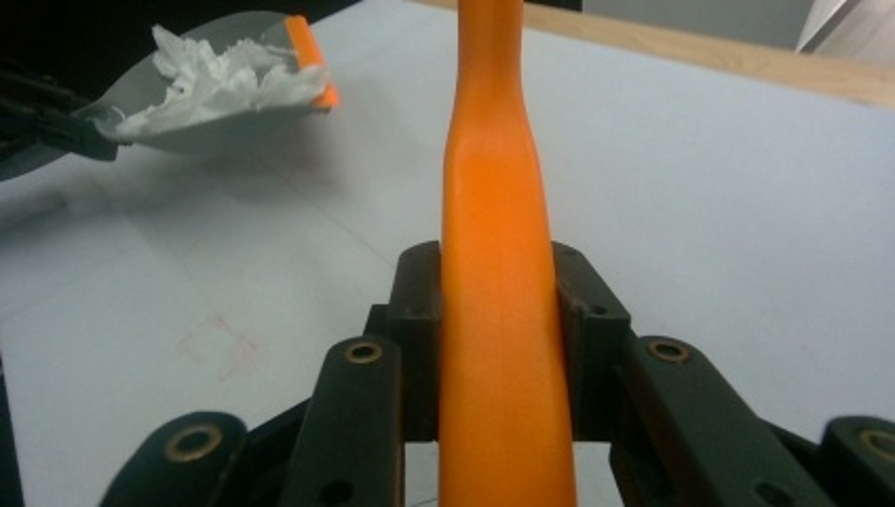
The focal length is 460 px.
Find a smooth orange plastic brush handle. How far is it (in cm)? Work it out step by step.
Position in the image: (497, 263)
Opposite edges: (442, 253), (551, 253)
Span in the image = 551 - 442 = 109 px
Actual span ≈ 2.2 cm
Distance from the camera = focal length * actual span / span in the image = 460 * 2.2 / 109 = 9.3 cm
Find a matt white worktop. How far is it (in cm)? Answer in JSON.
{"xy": [716, 212], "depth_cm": 26.6}
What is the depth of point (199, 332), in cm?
25.9
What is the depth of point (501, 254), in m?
0.090
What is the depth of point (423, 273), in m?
0.093
